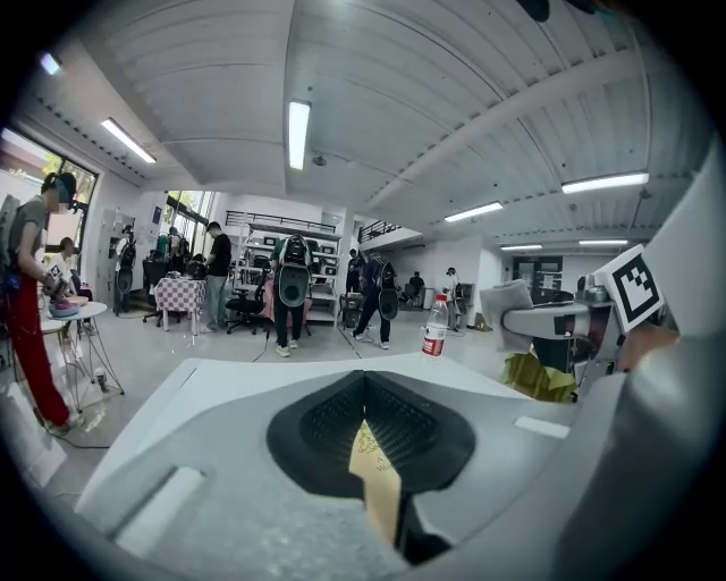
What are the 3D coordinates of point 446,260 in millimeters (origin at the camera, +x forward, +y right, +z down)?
(5208, 2740, -868)

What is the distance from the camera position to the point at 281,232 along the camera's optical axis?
10.880ft

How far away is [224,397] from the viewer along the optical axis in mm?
240

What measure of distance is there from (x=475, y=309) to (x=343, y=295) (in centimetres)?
387.2

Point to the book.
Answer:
(374, 470)

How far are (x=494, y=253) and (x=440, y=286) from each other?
2.094m

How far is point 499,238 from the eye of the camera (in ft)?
14.912

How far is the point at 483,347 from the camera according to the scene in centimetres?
301.0

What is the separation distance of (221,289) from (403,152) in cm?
347.6

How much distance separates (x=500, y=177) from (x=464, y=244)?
9.551 feet

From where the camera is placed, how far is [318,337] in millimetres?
2772

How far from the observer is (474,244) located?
455.5 centimetres

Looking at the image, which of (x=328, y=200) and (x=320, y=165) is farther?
(x=328, y=200)

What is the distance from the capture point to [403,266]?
20.725 ft

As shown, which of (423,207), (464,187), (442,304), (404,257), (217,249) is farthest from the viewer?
(404,257)

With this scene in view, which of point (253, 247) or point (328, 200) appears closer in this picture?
point (253, 247)

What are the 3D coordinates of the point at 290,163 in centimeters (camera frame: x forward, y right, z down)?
(204.4, -102.2, -177.2)

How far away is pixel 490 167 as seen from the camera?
6.333 ft
